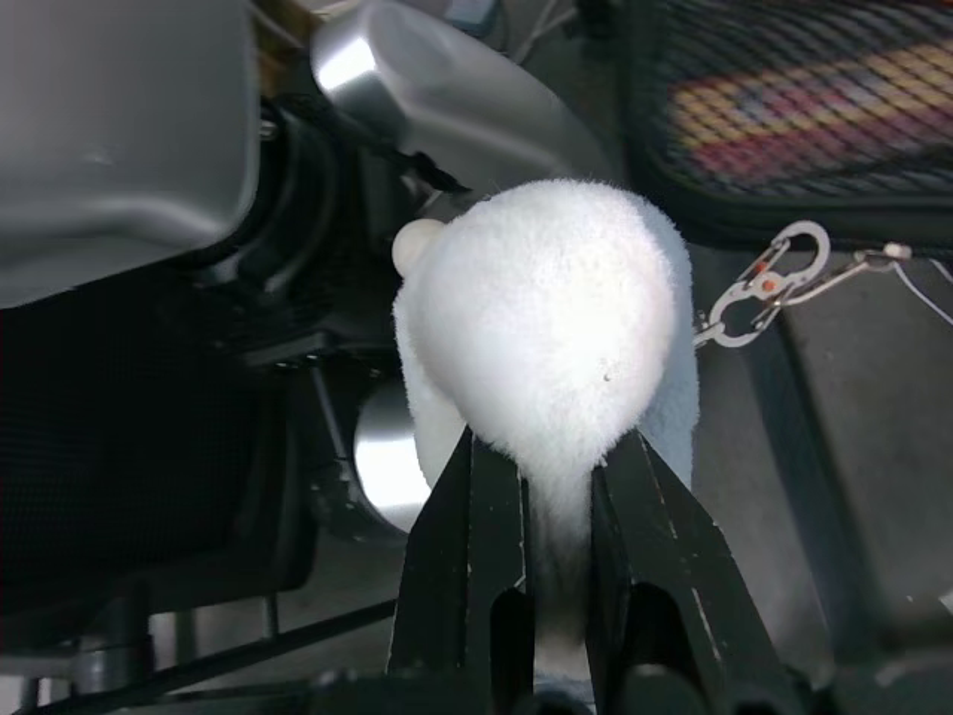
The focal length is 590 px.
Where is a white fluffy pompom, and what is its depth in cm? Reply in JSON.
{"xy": [544, 319], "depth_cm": 7.3}
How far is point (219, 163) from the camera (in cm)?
15.9
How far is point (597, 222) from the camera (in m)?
0.078
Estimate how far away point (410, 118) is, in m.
0.296
